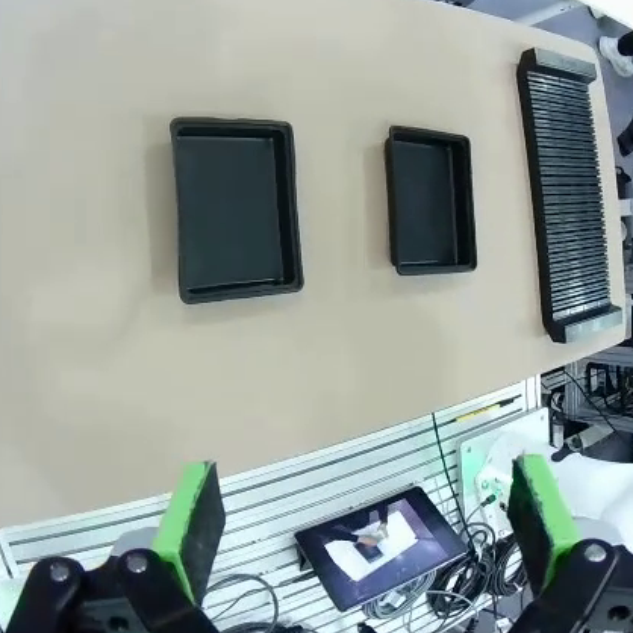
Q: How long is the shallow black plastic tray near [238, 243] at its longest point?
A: 190 mm
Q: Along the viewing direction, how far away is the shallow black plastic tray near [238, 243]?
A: 588 mm
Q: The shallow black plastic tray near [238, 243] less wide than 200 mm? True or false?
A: True
